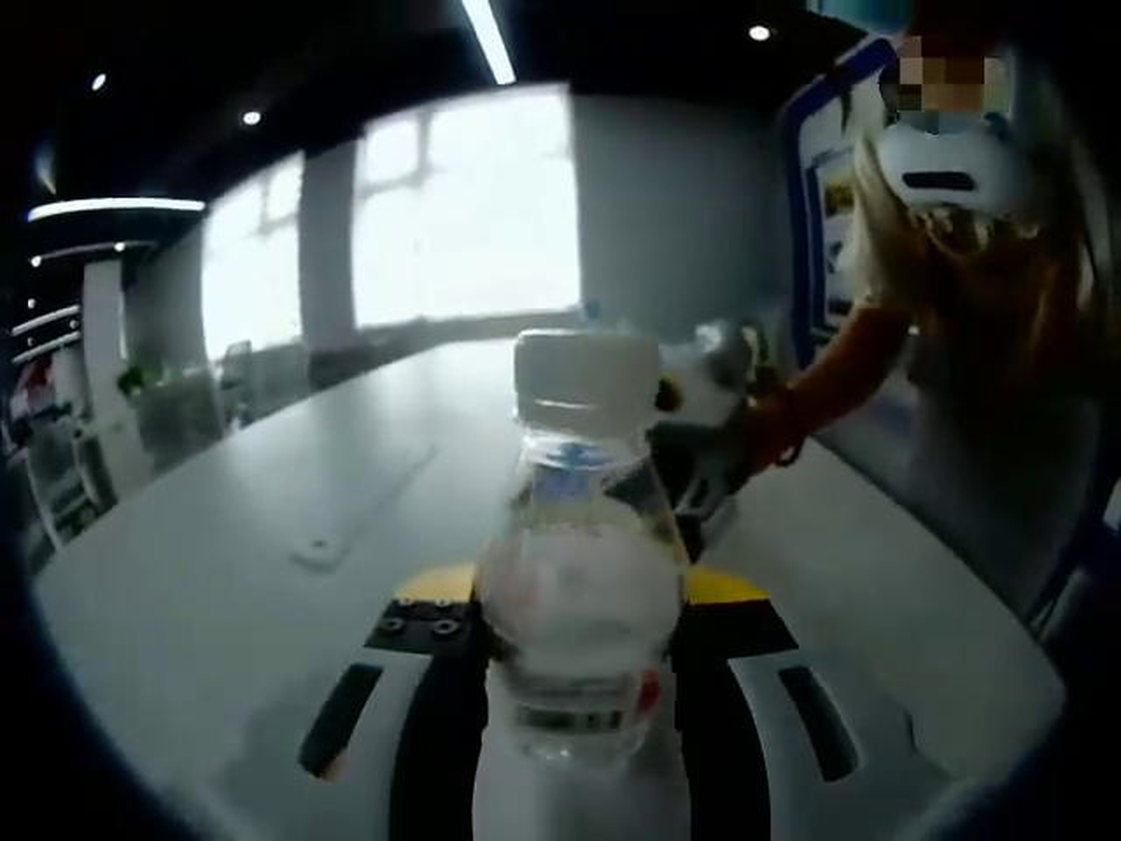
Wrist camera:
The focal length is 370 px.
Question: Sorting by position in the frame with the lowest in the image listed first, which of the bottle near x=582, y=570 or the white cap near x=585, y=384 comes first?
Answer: The bottle.

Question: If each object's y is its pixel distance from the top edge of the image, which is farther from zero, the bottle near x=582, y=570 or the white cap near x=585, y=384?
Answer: The bottle.

